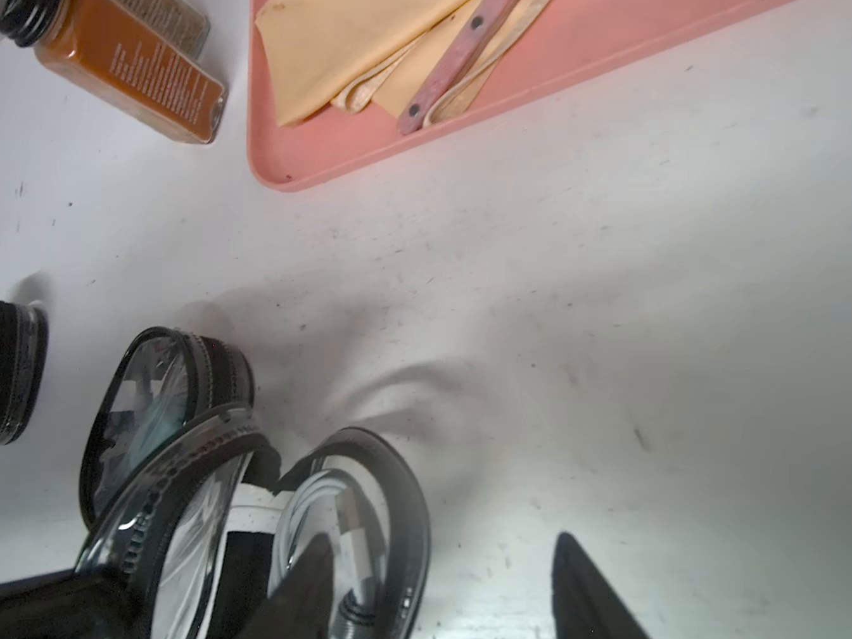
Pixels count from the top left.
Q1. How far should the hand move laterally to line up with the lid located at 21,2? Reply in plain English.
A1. I'd say 20.2 cm left.

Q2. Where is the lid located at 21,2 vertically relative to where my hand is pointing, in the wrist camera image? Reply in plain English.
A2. Jog 12.1 cm up.

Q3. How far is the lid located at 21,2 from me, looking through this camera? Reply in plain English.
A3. I'd say 20.2 cm.

